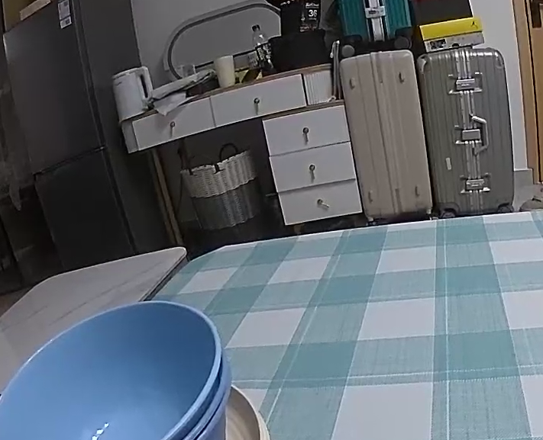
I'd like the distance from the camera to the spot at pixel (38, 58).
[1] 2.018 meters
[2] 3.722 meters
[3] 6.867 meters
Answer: 1
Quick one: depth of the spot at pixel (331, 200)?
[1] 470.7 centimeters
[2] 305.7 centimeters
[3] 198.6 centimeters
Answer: 3
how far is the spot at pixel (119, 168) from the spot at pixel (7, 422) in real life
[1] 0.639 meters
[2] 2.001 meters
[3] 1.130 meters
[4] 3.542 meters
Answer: 2
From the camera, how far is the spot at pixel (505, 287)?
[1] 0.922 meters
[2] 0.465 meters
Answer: 2
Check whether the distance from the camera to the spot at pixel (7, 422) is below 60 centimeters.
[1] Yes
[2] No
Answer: 1
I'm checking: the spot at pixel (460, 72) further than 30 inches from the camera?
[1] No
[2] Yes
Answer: 2
